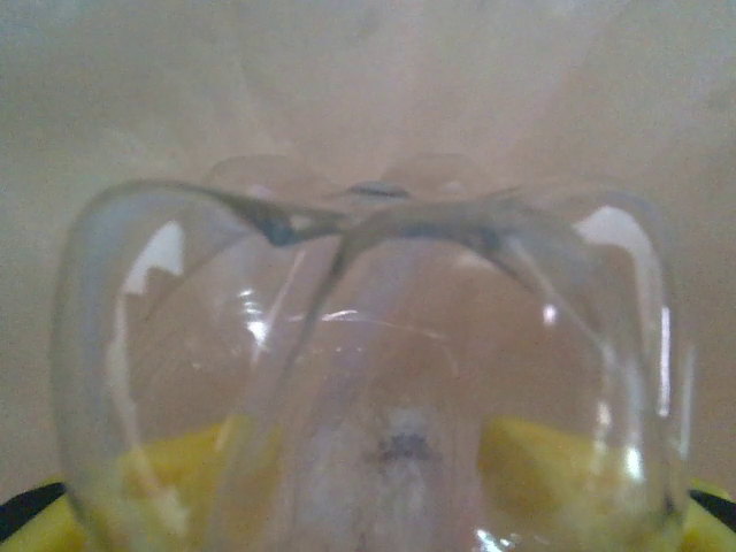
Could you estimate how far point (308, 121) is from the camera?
401 millimeters
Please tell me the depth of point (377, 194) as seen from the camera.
374 millimeters
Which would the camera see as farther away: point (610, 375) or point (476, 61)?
Point (476, 61)
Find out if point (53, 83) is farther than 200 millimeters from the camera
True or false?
True
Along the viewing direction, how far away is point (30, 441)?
315 millimeters
